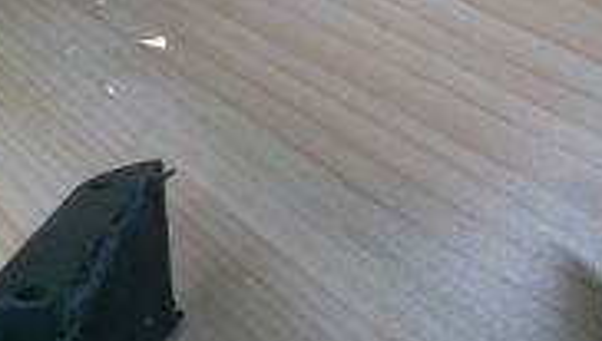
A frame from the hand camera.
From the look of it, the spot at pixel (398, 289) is 10.7 centimetres from the camera.
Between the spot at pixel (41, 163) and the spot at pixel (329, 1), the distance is 5.9 centimetres.
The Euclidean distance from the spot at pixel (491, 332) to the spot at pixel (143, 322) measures 5.1 centimetres.
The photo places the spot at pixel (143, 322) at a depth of 8.1 centimetres.
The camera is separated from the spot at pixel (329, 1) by 13.5 centimetres.
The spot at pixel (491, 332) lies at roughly 10.3 centimetres from the camera.
